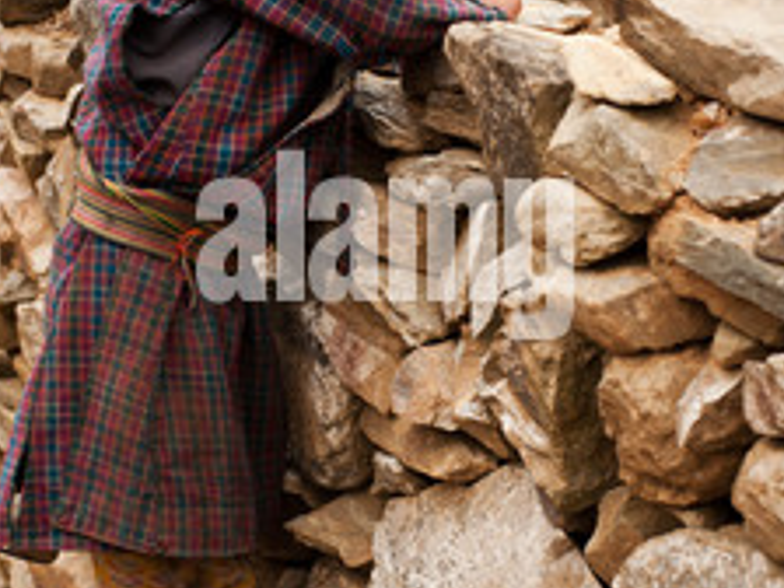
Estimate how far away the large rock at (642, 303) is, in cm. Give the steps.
Edges: (572, 321), (712, 322)
True size ≈ 18.6 cm
Apparent size = √((712 − 572)² + (322 − 321)²) = 140 px
Focal length ≈ 1970 px
Depth = focal length × true size ÷ apparent size = 1970 × 18.6 ÷ 140 = 261.7 cm
